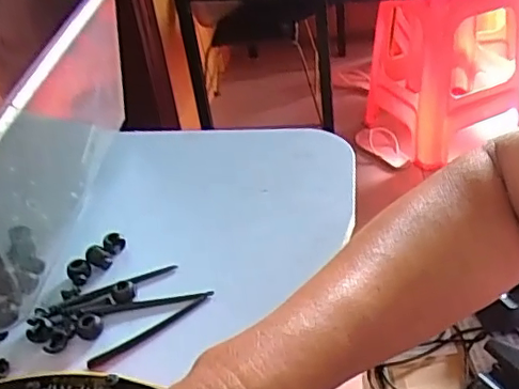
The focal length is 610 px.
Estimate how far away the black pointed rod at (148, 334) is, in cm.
39.2
